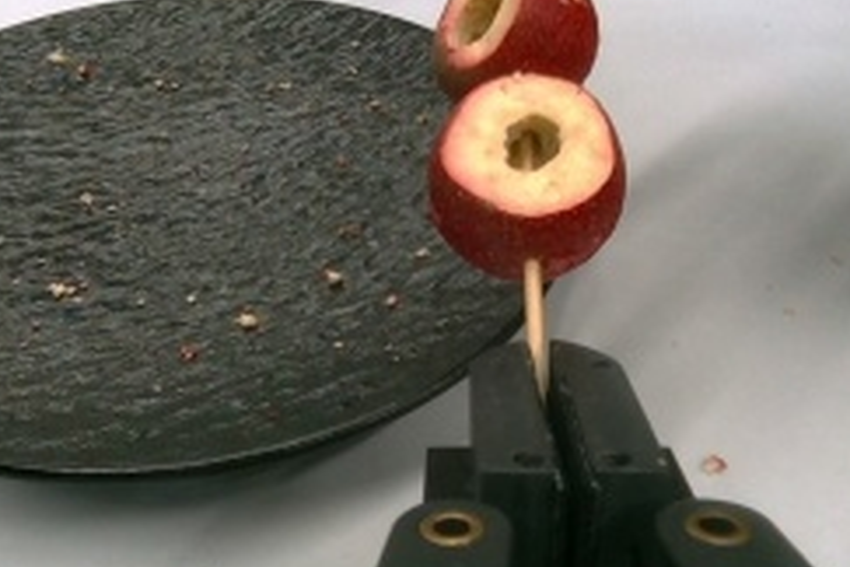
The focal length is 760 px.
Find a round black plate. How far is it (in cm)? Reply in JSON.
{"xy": [110, 271], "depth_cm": 19.9}
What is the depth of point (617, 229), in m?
0.240
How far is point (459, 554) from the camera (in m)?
0.067
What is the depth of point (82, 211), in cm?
21.3
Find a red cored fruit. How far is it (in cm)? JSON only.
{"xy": [526, 159], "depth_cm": 9.9}
